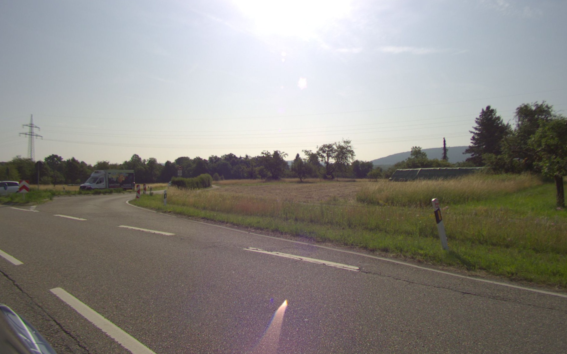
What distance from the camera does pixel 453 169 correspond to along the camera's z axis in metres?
66.0

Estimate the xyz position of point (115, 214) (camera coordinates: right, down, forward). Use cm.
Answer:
(-771, 166, 1412)

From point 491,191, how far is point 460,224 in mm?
14893

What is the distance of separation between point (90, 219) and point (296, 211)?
772 centimetres

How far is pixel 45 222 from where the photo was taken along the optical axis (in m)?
10.9

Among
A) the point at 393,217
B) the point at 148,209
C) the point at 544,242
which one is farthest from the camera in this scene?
the point at 148,209

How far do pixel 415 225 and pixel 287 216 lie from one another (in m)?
4.53

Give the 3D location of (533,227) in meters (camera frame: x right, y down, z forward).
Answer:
(5.63, 1.11, 7.20)

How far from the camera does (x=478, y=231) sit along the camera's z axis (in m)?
7.39

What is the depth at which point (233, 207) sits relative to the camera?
14334 millimetres

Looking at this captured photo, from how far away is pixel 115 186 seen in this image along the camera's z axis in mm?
40402

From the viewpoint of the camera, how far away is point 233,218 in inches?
454

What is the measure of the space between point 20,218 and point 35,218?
66cm

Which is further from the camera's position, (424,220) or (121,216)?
(121,216)

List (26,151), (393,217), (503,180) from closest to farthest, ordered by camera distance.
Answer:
1. (393,217)
2. (26,151)
3. (503,180)

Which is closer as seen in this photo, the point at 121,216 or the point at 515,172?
the point at 121,216

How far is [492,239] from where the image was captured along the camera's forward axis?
6.93 m

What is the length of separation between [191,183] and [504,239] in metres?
38.3

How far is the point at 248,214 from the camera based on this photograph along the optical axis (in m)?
13.2

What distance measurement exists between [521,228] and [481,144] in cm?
8183

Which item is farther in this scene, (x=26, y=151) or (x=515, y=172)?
(x=515, y=172)

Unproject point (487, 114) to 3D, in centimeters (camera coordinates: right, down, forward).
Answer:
(4904, -1467, 7654)

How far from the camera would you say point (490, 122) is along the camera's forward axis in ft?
253
